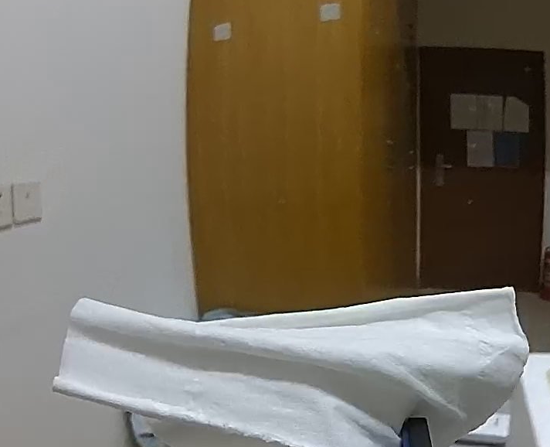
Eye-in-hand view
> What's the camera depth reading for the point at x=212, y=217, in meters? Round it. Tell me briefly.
About 1.6m.
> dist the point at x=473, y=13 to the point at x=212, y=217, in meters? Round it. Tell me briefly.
Somewhere around 3.2m.
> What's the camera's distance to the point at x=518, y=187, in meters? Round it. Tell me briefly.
Maybe 3.5m.
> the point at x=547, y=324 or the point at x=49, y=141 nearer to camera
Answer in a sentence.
The point at x=49, y=141 is the nearer one.
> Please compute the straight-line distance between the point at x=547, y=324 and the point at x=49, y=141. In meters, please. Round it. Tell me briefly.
Somewhere around 3.1m.
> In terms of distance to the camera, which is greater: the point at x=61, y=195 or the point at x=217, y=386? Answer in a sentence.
The point at x=61, y=195 is the farther one.
